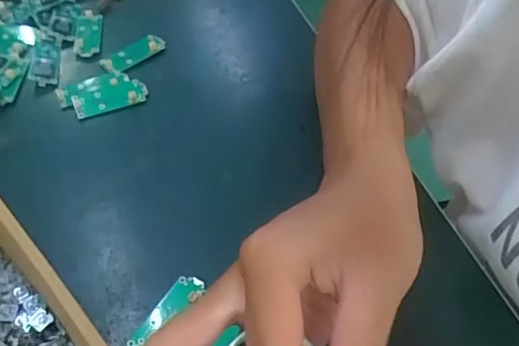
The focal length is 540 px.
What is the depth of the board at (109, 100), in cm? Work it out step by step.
Opposite edges: (71, 104), (144, 84)
Actual span ≈ 5.3 cm
Span in the image = sqrt((144 - 71)^2 + (104 - 84)^2) = 76 px
Distance from the camera = focal length * actual span / span in the image = 540 * 5.3 / 76 = 37.7 cm
